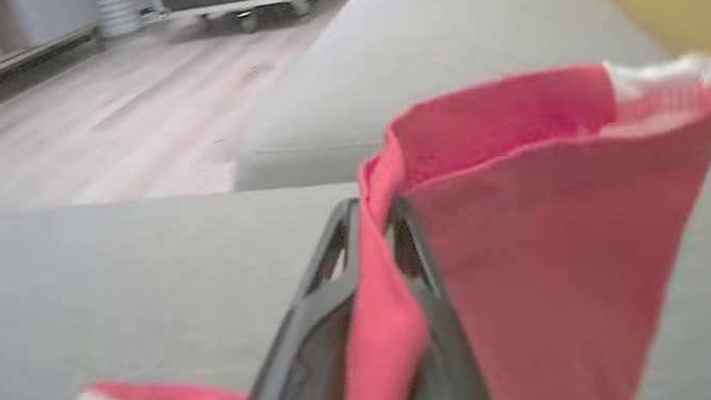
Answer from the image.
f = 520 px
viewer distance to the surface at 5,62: 2.33 m
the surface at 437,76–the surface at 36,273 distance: 0.46 m
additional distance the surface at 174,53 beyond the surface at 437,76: 1.96 m
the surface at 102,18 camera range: 2.90 m
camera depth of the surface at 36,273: 0.37 m
